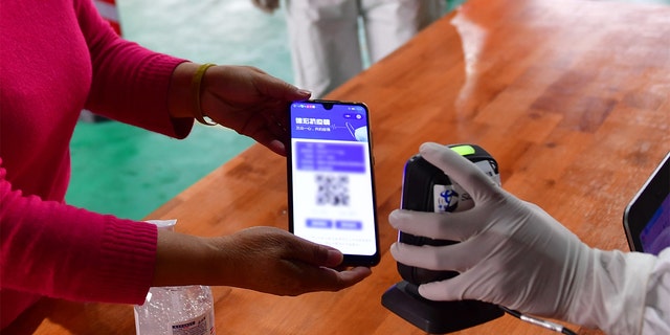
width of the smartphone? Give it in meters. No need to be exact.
About 0.08 m.
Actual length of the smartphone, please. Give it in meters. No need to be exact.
About 0.15 m.
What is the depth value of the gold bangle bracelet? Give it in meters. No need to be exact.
About 1.23 m.
